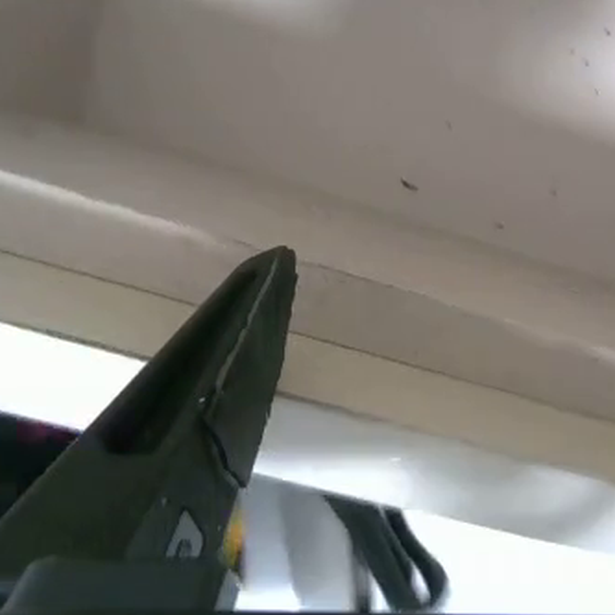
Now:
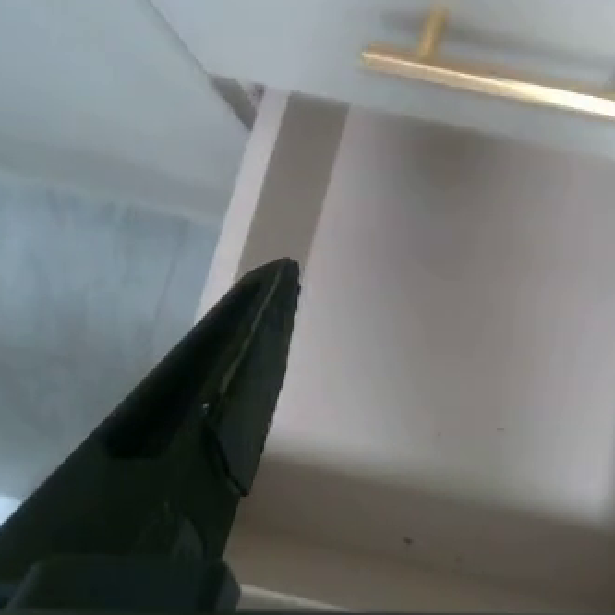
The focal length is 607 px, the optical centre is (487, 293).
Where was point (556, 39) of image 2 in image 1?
out of view
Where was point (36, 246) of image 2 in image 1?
out of view
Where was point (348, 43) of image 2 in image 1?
out of view
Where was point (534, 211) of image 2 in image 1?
out of view
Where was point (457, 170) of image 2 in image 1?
out of view
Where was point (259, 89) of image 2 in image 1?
out of view
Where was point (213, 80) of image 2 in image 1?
out of view
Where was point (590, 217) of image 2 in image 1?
out of view
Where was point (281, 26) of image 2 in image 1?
out of view
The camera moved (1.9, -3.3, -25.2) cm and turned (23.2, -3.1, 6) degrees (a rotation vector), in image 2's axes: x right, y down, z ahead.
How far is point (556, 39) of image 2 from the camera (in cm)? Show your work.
In image 1: out of view, so can't triangulate
Estimated depth ≈ 28.3 cm
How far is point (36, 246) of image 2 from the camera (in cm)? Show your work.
In image 1: out of view, so can't triangulate
Estimated depth ≈ 95.6 cm
